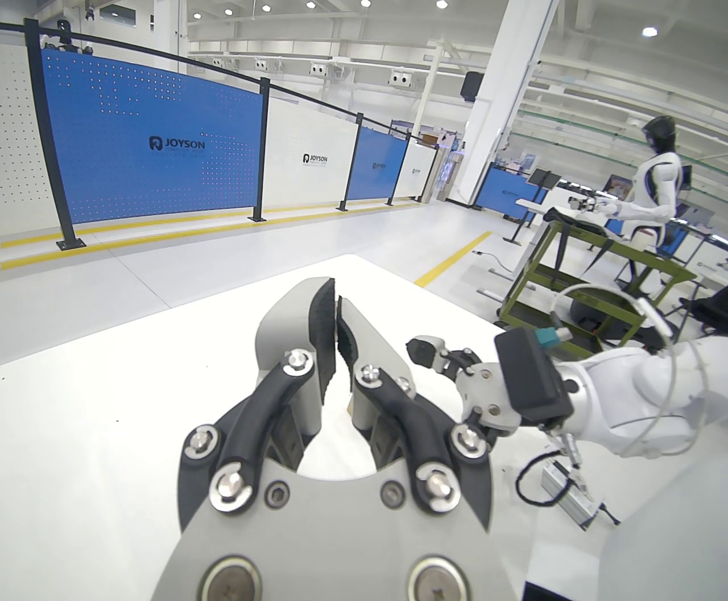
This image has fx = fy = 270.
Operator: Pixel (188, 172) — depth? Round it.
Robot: approximately 196cm
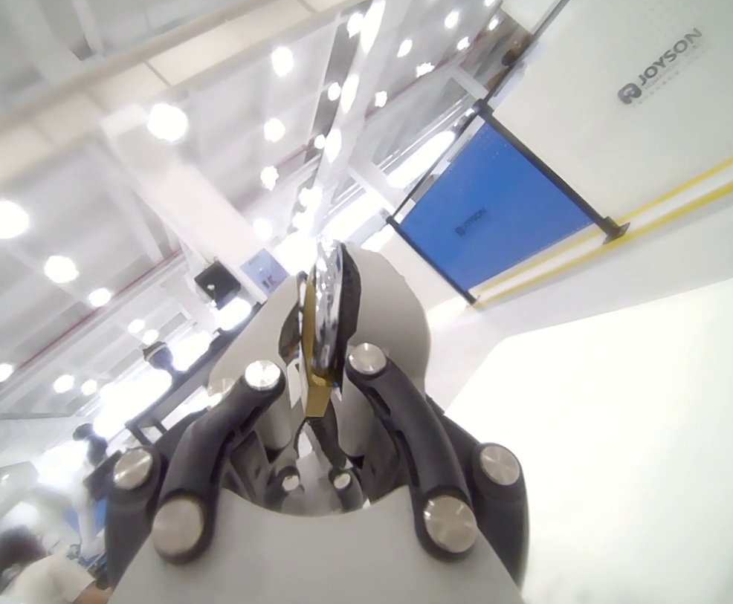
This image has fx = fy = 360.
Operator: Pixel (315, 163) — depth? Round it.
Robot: approximately 506cm
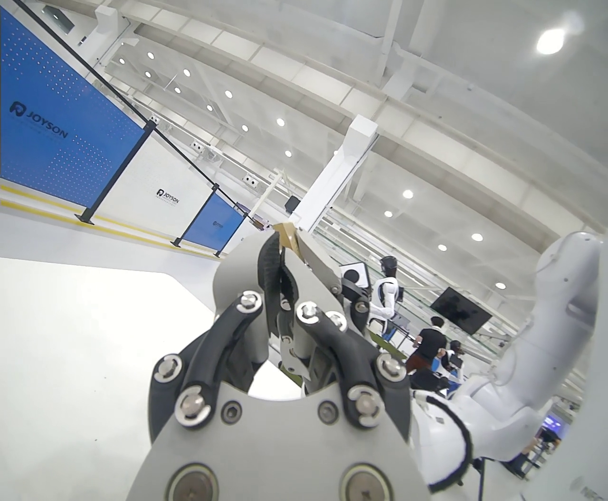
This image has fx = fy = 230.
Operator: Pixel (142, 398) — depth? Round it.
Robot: approximately 29cm
